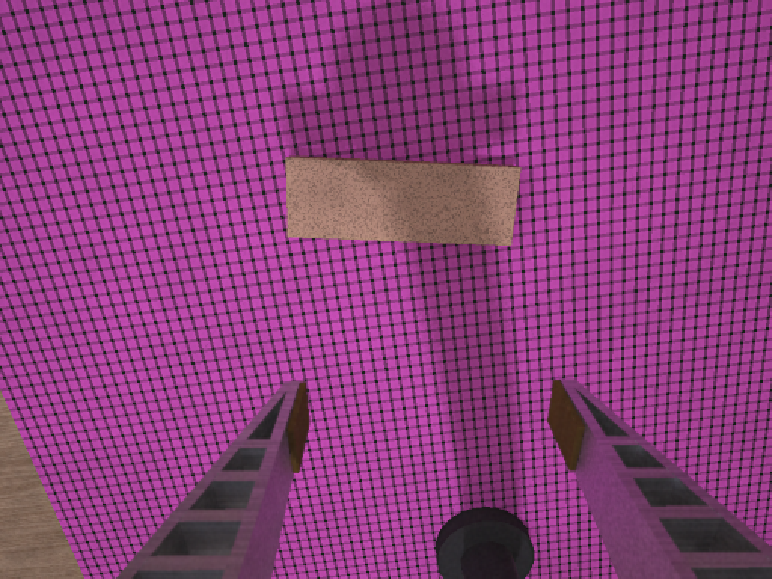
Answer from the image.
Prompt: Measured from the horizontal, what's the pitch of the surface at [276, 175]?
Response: Roughly 0 deg.

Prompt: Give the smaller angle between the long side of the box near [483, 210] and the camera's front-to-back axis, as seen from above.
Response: Roughly 85 deg.

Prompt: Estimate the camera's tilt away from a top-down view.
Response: Roughly 18 deg.

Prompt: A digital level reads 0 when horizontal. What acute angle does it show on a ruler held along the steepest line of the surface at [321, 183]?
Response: Roughly 0 deg.

